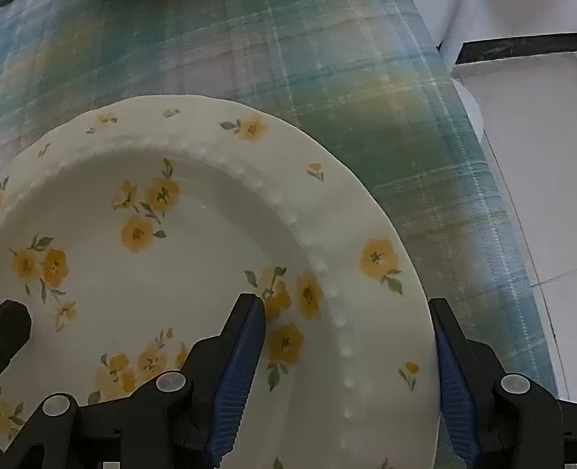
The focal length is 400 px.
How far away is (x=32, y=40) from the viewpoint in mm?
255

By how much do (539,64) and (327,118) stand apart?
3.651 ft

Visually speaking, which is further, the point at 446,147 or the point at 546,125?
the point at 546,125

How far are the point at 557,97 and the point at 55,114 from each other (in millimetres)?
1171

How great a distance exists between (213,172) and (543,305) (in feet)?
3.015

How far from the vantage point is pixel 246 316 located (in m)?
0.107

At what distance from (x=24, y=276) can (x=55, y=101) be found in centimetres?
14.2

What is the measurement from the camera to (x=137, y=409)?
0.237 ft

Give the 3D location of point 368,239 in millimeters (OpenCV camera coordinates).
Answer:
(22, 1, 108)

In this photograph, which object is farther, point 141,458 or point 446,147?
point 446,147

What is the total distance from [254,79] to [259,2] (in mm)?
62

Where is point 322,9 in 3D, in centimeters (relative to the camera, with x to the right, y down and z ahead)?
(1.7, -13.2, 20.7)

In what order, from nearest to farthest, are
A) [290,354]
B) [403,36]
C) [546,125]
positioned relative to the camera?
[290,354] → [403,36] → [546,125]

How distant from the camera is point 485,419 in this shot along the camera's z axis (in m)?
0.067

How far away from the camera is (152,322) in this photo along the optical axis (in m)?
0.139

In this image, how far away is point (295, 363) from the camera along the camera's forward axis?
115mm

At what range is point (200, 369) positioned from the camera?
0.087m

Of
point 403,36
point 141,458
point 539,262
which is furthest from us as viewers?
point 539,262

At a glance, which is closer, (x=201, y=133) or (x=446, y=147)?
(x=201, y=133)

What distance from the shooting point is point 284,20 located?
20.9 cm

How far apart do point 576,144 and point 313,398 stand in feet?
3.627

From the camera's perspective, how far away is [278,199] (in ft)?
0.388

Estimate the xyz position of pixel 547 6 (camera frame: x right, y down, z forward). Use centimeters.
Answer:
(64.8, -57.9, 73.2)
